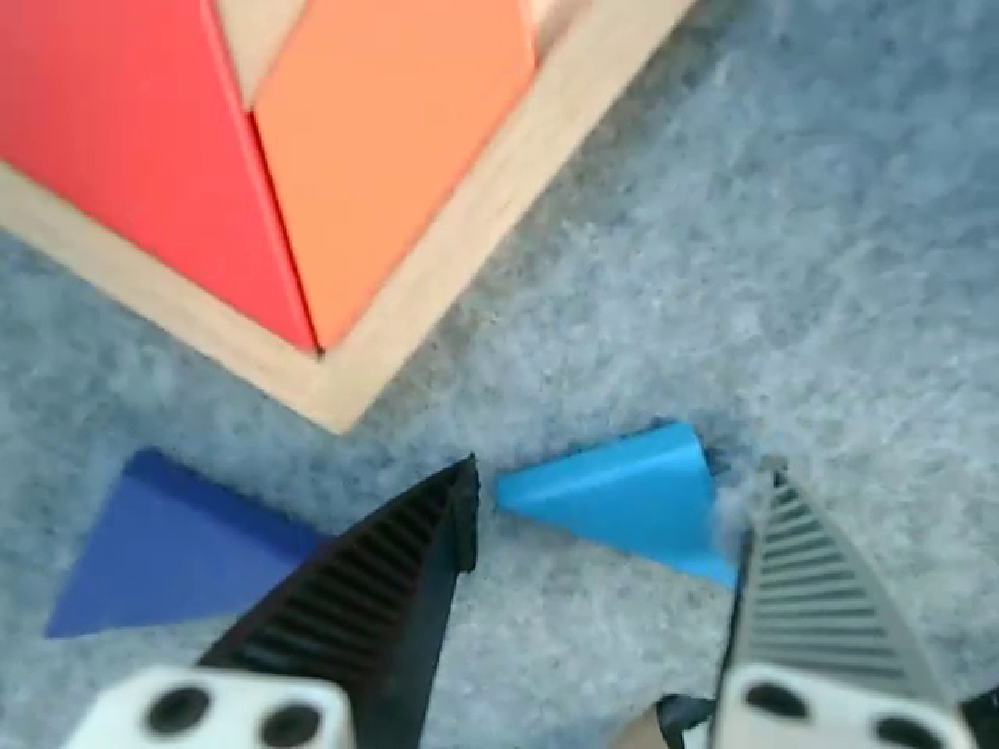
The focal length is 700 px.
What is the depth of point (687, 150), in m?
0.097
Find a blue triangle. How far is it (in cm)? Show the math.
Location: (636, 495)
Opposite edges: (611, 545), (651, 430)
Size in the image = sqrt((651 - 611)^2 + (545 - 430)^2) = 122 px
Actual size ≈ 2.1 cm
Depth = focal length * actual size / size in the image = 700 * 2.1 / 122 = 12.0 cm
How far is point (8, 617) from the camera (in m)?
0.146
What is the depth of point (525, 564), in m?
0.133
